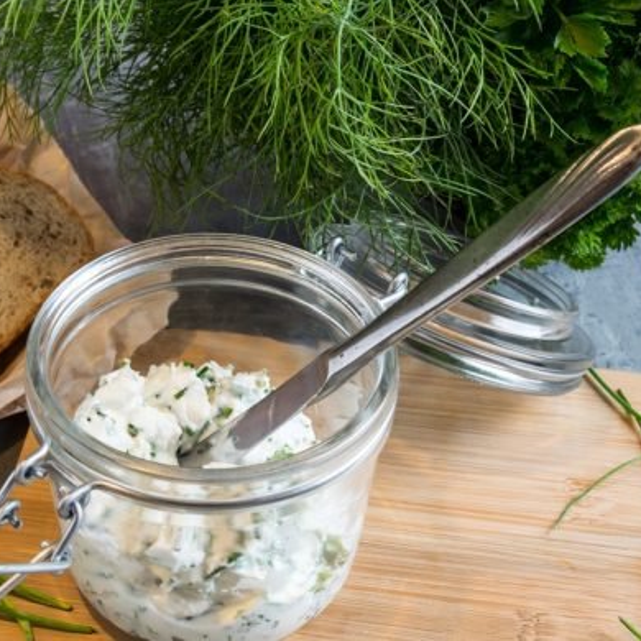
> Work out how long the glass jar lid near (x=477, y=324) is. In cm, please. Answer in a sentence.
Measured end to end, the glass jar lid near (x=477, y=324) is approximately 8.5 centimetres.
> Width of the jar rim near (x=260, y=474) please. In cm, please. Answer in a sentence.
The breadth of the jar rim near (x=260, y=474) is about 9.0 centimetres.
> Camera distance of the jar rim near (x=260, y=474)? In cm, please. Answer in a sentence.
Measured from the camera, the jar rim near (x=260, y=474) is 36.5 centimetres away.
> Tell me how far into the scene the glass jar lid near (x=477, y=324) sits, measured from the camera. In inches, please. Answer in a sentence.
Looking through the camera, the glass jar lid near (x=477, y=324) is about 18.5 inches away.
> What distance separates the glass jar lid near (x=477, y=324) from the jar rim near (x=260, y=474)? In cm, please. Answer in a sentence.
The Euclidean distance from the glass jar lid near (x=477, y=324) to the jar rim near (x=260, y=474) measures 12.9 centimetres.
